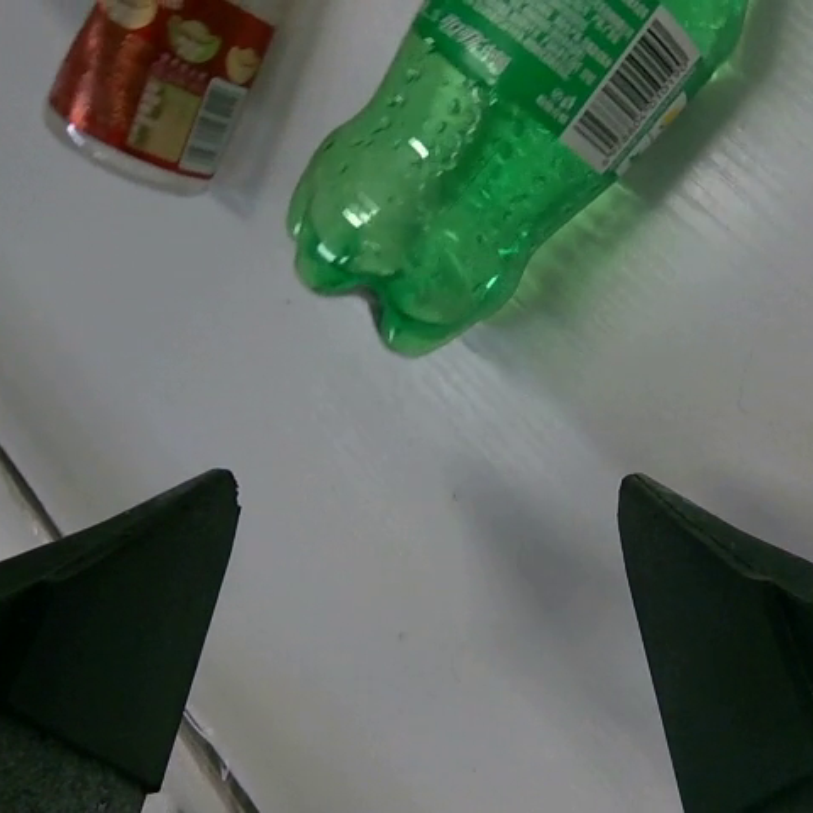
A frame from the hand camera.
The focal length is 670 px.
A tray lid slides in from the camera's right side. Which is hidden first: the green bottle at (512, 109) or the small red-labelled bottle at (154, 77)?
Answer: the green bottle
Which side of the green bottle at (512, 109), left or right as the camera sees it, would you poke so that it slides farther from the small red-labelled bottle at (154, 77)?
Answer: left
